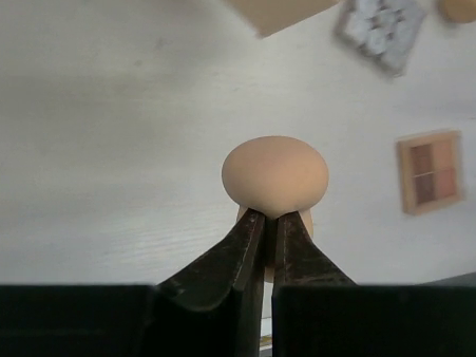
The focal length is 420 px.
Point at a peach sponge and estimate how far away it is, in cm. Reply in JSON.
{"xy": [277, 170], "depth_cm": 13.4}
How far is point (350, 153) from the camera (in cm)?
34.7
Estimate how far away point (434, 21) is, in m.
0.378
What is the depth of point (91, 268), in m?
0.265
